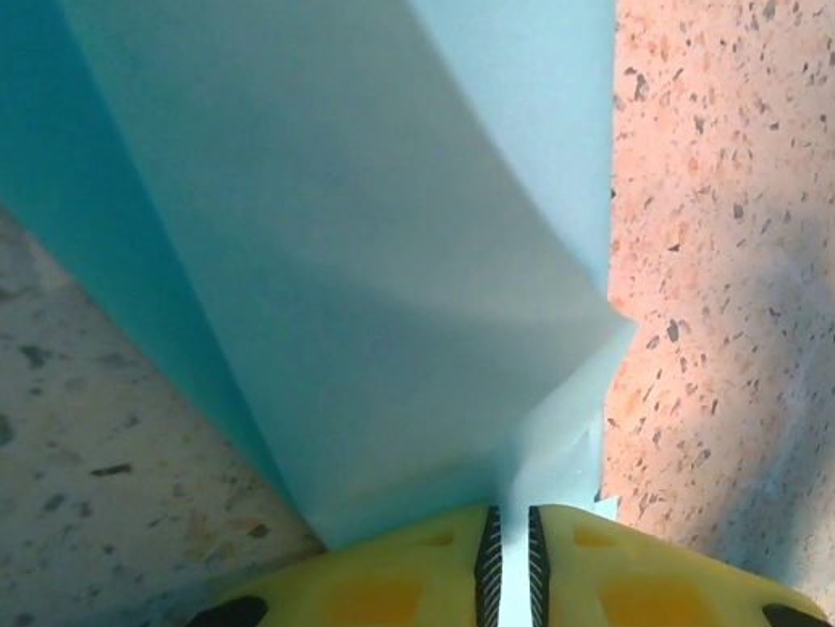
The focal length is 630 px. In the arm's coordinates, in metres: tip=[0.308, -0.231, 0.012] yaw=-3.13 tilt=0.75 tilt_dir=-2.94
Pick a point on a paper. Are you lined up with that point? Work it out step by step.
Paper: at (391, 238)
Where the gripper would land, going straight down: (510, 530)
Gap right in the image ≈ -0.016 m
Gap up in the image ≈ 0.047 m
Image right, in the arm's axes = (cos(yaw), sin(yaw)) = (cos(-3.13), sin(-3.13)) = (-1.000, -0.012)
Image up, in the arm's axes = (-sin(yaw), cos(yaw)) = (0.012, -1.000)
Move = gap right × image right + gap up × image up = -0.016 × (-1.000, -0.012) + 0.047 × (0.012, -1.000) = (0.017, -0.047) m
New position = tip + move = (0.308, -0.231) + (0.017, -0.047) = (0.325, -0.278) m
Length of the move = √(0.017² + (-0.047)²) = 0.050 m
Lined up (within 0.02 m)? 0.050 ≥ 0.02, so no
